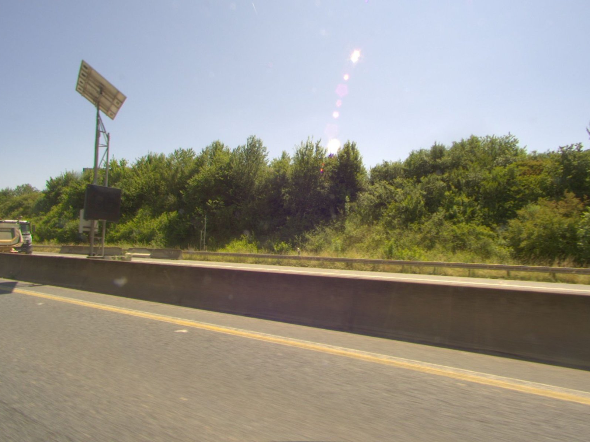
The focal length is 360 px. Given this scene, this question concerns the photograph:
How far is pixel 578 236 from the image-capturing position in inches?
857

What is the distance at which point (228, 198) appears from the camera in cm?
4365

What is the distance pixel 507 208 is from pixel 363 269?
41.3 feet

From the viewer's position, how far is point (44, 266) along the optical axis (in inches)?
455

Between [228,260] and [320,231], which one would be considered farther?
[320,231]

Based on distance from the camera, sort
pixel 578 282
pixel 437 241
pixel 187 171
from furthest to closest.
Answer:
pixel 187 171 → pixel 437 241 → pixel 578 282

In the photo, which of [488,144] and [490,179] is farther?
[488,144]

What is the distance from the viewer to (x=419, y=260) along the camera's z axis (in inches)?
970

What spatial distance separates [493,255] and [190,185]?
3531 cm

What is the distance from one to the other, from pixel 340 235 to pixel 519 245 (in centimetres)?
1414

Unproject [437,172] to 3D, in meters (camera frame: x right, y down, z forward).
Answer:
(13.61, -4.46, 34.37)

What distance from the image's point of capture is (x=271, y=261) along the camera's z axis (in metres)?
28.8

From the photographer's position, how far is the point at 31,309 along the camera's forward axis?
23.5 feet

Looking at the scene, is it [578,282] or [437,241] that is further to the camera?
[437,241]

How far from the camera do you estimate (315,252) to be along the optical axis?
31.8 meters

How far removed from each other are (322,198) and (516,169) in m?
17.1

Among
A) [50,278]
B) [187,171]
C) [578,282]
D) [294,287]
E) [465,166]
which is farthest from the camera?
[187,171]

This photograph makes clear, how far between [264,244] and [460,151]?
1988cm

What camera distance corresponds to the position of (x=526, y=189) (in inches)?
1070

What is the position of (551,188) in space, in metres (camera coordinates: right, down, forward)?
(18.81, -2.33, 26.24)

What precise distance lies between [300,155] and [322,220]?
7.50m

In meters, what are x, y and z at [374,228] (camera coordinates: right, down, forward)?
(6.92, 0.63, 31.31)

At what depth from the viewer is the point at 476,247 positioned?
2520 cm
